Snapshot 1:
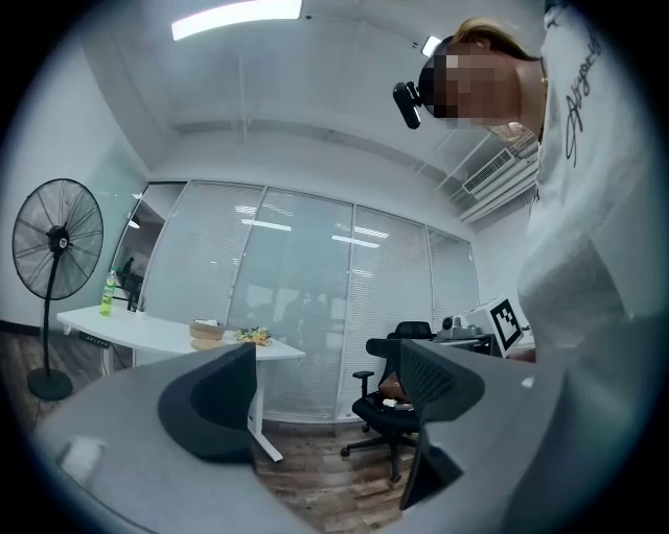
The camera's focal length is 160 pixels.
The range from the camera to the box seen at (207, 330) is 0.68 m.
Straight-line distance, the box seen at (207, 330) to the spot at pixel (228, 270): 0.79 m.
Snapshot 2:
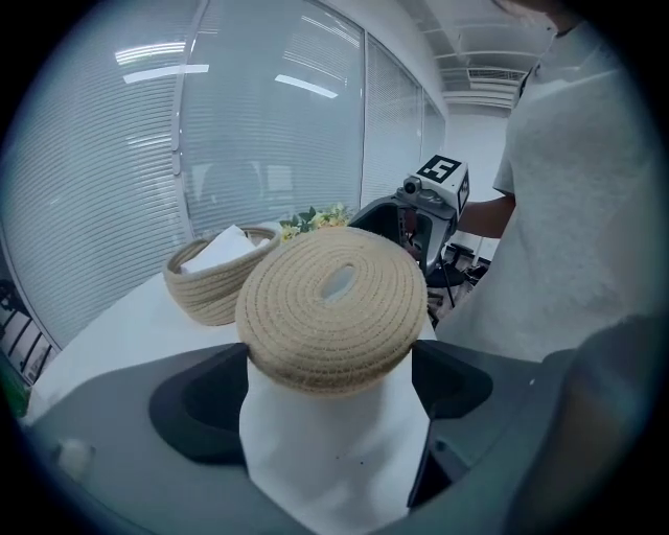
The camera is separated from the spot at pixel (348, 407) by 0.11 m.
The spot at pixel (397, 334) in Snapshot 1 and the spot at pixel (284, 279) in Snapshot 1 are 1.19 m apart.
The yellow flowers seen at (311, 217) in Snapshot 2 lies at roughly 0.47 m from the camera.
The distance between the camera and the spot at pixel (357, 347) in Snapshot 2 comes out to 0.08 m.
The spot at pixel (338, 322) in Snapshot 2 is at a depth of 0.11 m.
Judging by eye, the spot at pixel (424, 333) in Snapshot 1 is 1.23 m from the camera.
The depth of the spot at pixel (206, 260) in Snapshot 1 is 1.31 m.
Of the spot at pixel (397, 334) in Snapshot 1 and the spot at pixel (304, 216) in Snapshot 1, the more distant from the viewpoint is the spot at pixel (304, 216) in Snapshot 1.
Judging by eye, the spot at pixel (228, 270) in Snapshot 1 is 1.33 m from the camera.
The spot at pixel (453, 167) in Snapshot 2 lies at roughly 0.17 m from the camera.
